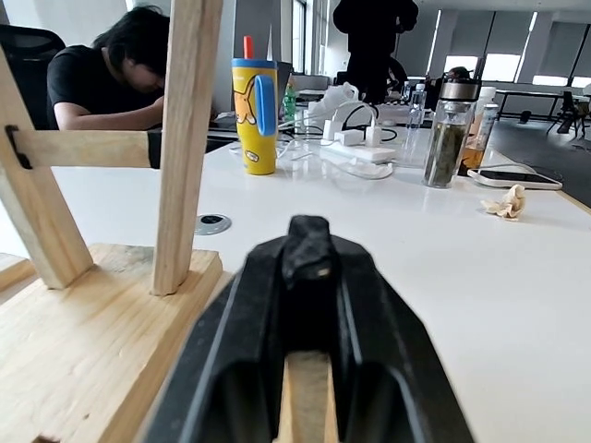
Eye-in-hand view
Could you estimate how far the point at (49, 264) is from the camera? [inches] Estimated at 8.4 inches.
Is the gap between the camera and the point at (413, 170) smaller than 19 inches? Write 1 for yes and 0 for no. 0
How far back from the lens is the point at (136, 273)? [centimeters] Maybe 24.0 centimeters.
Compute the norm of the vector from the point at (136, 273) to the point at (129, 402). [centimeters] Just about 11.8 centimeters.
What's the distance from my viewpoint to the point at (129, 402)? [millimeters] Close to 149 millimeters.
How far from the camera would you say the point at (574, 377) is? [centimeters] It's 18.5 centimeters away.
